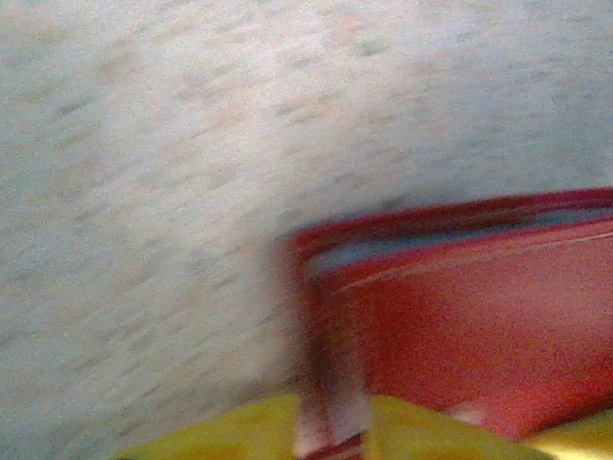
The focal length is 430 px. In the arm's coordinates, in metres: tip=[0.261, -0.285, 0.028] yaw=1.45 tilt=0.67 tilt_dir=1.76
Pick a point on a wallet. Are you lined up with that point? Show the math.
Wallet: pixel (491, 327)
Where the gripper would land if lowered straight down: (324, 412)
Offset right in the picture ≈ 0.031 m
Offset up in the picture ≈ 0.019 m
Picture right, in the arm's axes = (cos(yaw), sin(yaw)) = (cos(1.45), sin(1.45)) = (0.121, 0.993)
Picture up, in the arm's axes = (-sin(yaw), cos(yaw)) = (-0.993, 0.121)
Move = offset right · picture right + offset up · picture up = 0.031 · (0.121, 0.993) + 0.019 · (-0.993, 0.121) = (-0.015, 0.033) m
New position = tip + move = (0.261, -0.285) + (-0.015, 0.033) = (0.246, -0.252) m
Length of the move = √((-0.015)² + 0.033²) = 0.036 m
Lined up (within 0.02 m)? 0.036 ≥ 0.02, so no
